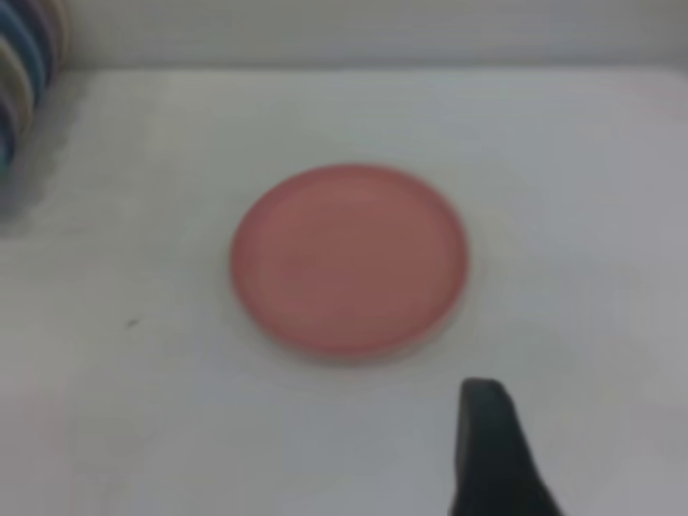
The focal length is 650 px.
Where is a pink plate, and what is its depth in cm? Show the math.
Position in the image: (349, 255)
Edge pixels: (231, 261), (468, 261)
Size in the image = 468 - 231 = 237 px
True size ≈ 20.1 cm
Depth = focal length · true size / size in the image = 650 · 20.1 / 237 = 55.1 cm
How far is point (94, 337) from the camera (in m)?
0.56
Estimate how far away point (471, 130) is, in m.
0.65
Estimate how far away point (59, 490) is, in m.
0.49
